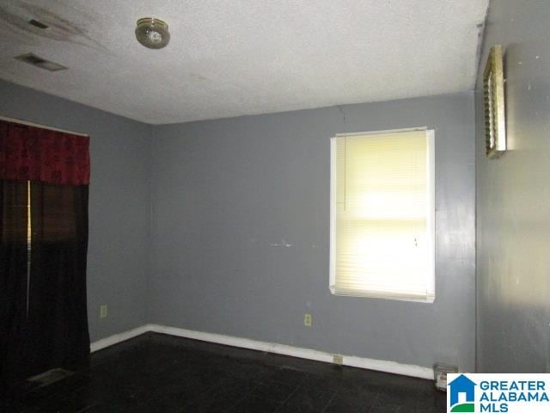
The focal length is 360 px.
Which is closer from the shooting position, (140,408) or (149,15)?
(149,15)

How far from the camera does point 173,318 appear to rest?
406 centimetres

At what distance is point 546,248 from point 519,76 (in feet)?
1.81

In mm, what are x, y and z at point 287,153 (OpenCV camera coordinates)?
(124, -526, 3572)

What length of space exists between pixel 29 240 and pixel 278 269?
217 centimetres

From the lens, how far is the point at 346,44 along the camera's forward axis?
2.17 meters

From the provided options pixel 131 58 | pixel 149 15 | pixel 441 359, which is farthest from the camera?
pixel 441 359

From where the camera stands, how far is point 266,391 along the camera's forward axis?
2.78 metres

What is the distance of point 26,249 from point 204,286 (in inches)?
66.2

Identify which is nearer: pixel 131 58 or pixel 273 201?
pixel 131 58

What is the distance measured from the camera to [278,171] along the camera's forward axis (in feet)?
11.8

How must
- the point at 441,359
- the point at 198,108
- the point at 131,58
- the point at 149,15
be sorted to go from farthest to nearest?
1. the point at 198,108
2. the point at 441,359
3. the point at 131,58
4. the point at 149,15

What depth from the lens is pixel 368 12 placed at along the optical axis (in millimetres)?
1837

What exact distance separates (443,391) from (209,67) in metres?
2.98

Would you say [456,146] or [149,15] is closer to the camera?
[149,15]

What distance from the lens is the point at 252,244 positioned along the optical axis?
146 inches

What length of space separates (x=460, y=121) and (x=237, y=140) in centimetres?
211

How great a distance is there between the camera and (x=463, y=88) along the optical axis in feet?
9.46

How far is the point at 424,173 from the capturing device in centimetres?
304

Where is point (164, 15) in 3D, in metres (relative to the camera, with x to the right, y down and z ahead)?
(-0.57, -0.99, 1.87)

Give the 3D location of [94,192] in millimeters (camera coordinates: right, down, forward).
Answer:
(-1787, -141, 3564)

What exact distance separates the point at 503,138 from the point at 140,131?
3.74m

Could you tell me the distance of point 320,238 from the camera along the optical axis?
11.2 ft
